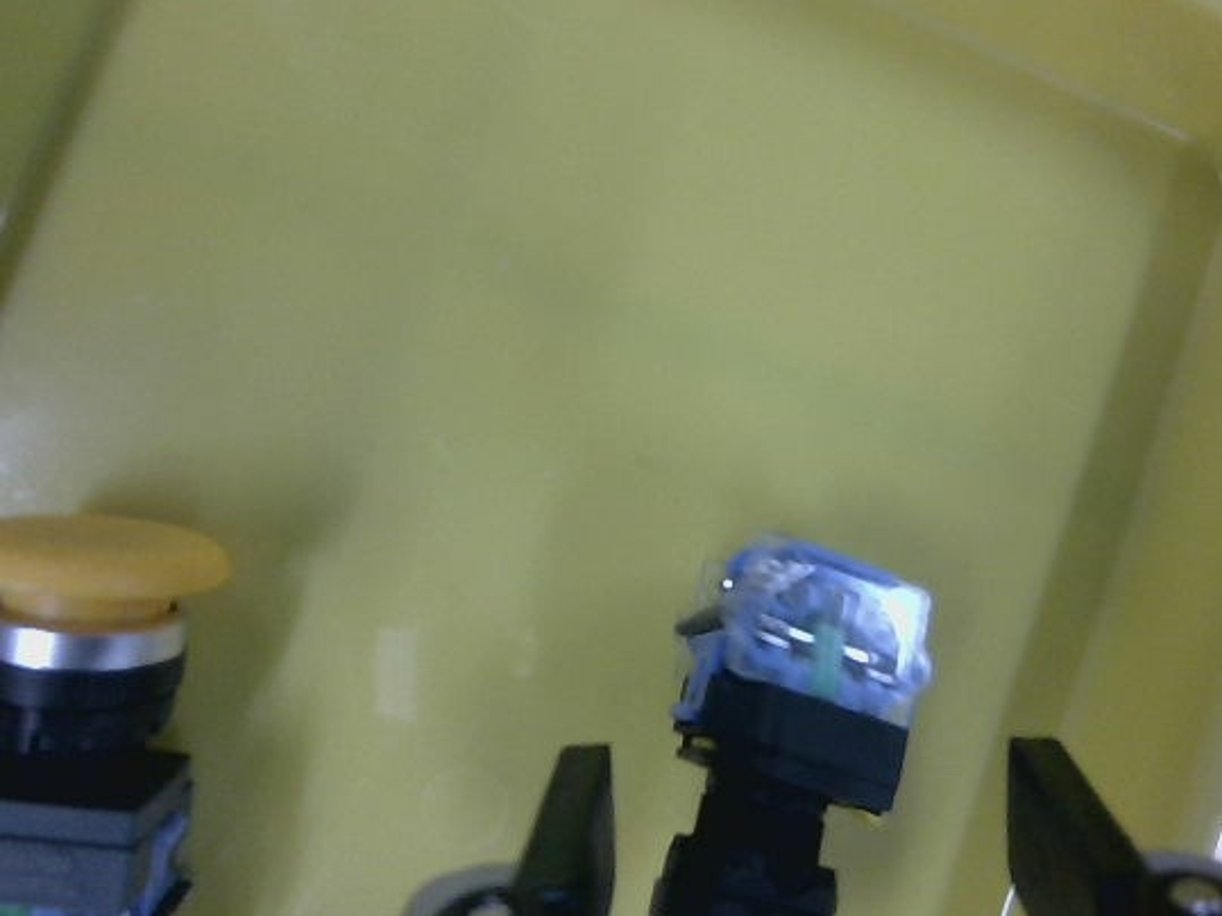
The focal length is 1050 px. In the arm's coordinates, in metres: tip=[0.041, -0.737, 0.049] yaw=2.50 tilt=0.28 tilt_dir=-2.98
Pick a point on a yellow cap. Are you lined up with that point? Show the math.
Yellow cap: at (94, 572)
Spot straight below the gripper: (792, 779)
Offset right in the image ≈ -0.106 m
Offset up in the image ≈ 0.035 m
Image right, in the arm's axes = (cos(yaw), sin(yaw)) = (cos(2.50), sin(2.50)) = (-0.801, 0.598)
Image up, in the arm's axes = (-sin(yaw), cos(yaw)) = (-0.598, -0.801)
Move = offset right · image right + offset up · image up = -0.106 · (-0.801, 0.598) + 0.035 · (-0.598, -0.801) = (0.064, -0.091) m
Goal = tip + move = (0.041, -0.737) + (0.064, -0.091) = (0.105, -0.828) m
Distance to move = √(0.064² + (-0.091)²) = 0.111 m
Lined up (within 0.02 m)? 0.111 ≥ 0.02, so no
